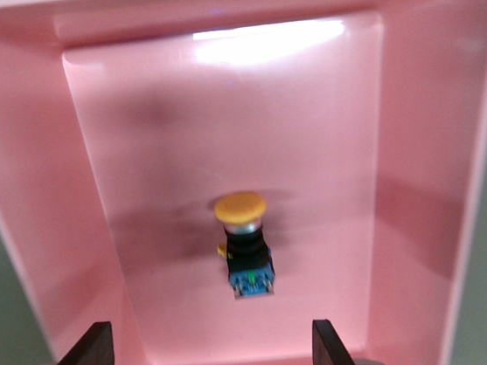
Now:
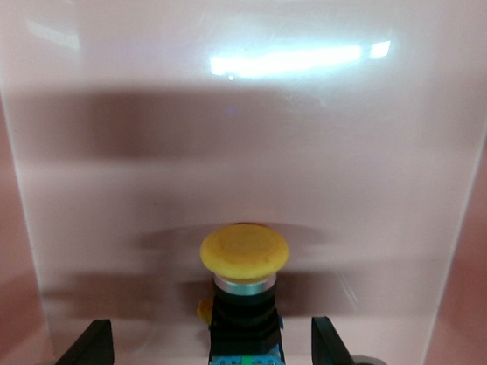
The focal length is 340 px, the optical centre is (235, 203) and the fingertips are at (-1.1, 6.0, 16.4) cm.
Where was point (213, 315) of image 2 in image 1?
[225, 247]
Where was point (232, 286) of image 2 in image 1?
[235, 229]
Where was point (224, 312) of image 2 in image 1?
[233, 246]
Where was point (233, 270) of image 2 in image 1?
[234, 218]
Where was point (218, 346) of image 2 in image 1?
[232, 268]
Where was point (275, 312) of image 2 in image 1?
[264, 242]
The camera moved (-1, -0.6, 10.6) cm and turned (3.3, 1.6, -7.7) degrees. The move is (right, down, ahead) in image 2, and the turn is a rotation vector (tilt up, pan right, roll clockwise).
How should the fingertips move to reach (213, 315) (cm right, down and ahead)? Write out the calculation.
Match in image 1: (225, 247)
Lens distortion: small
With the camera's turn undone = (225, 247) rotated by (-3.3, -1.6, 7.7) degrees = (208, 265)
Disparity in y = 265 − 315 = -50 px
Pixels from centre = 265 − 203 = 62 px
Depth = (focal length × move down − pixels from centre × move ahead) ÷ disparity = (340 × (-0.6) − 62 × 10.6) ÷ (-50) = (-204 − 657.2) ÷ (-50) = -861.2 ÷ (-50) = 17.2 cm
Right of the camera = (x − centre x) × depth ÷ focal length = (213 − 235) × 17.2 ÷ 340 = -1.1 cm
Down from the camera = (y − centre y) × depth ÷ focal length = (315 − 203) × 17.2 ÷ 340 = 5.7 cm
From the fingertips = (right, down, depth) − fingertips = (-1.1, 5.7, 17.2) − (-1.1, 6.0, 16.4) = (0.0, -0.3, 0.8) cm
Would the fingertips close on that exact spot? maybe
